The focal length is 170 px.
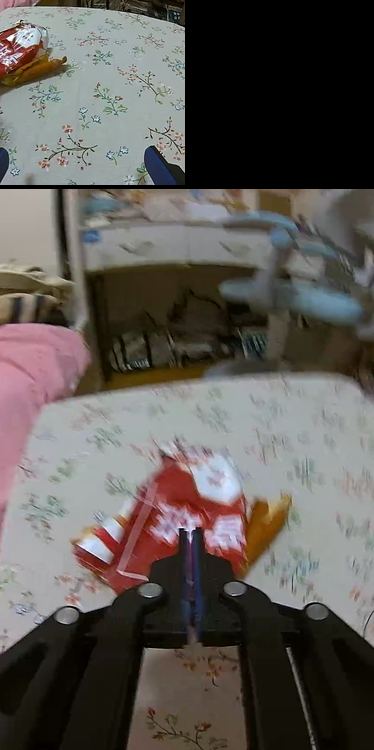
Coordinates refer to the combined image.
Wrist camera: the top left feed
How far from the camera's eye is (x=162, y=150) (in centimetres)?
15.5

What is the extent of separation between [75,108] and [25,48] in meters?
0.102

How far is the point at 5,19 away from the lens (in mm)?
330

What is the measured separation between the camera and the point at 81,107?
0.613ft

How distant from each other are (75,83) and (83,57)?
0.055 meters

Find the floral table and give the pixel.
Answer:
(103, 97)

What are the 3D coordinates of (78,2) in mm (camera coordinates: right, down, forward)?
(-95, -728, 1220)

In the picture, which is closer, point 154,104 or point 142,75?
point 154,104

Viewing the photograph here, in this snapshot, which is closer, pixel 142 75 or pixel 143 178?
pixel 143 178

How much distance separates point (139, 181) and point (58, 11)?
370 mm

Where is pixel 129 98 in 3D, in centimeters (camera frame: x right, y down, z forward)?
(4.4, 0.7, 19.9)

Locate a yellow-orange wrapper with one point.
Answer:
(41, 68)

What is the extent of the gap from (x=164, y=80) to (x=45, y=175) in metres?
0.195

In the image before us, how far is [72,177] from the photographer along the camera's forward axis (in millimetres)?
134

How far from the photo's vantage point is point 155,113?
18.6cm

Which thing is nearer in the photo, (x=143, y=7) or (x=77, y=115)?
(x=77, y=115)

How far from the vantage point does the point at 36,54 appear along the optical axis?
21.0cm

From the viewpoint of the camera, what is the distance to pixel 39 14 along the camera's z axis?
0.343m

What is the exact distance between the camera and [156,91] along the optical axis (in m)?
0.208
